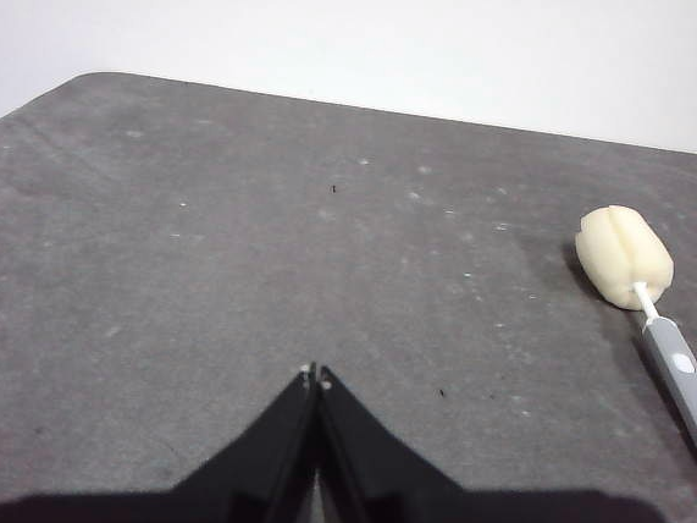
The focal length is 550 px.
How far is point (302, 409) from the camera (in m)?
0.11
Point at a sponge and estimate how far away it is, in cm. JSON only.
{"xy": [621, 253], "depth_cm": 38.2}
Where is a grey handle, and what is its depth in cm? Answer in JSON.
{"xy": [670, 352], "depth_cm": 32.7}
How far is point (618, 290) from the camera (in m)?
0.39
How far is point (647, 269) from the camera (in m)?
0.38
